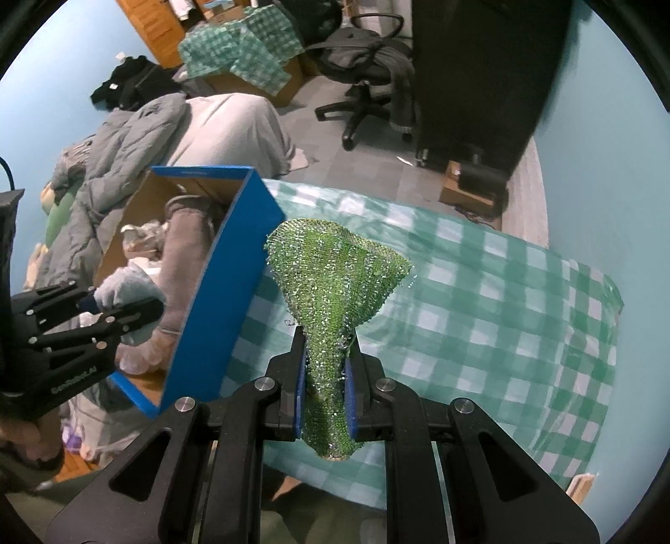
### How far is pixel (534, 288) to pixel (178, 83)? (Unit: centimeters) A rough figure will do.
232

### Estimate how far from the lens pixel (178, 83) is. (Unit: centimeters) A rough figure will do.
137

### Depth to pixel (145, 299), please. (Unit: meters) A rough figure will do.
0.15

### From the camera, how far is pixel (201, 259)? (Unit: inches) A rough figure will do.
12

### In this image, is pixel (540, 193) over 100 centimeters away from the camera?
nope

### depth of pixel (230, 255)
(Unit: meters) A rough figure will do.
0.27

